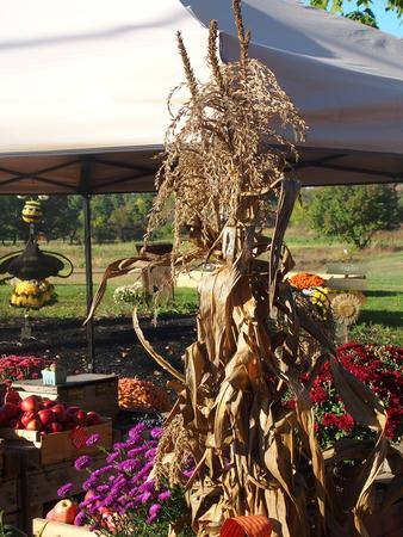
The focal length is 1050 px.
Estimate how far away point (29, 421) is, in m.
4.886
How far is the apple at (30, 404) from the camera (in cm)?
503.0
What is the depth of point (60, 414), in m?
5.035
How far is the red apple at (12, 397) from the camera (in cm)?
510.0
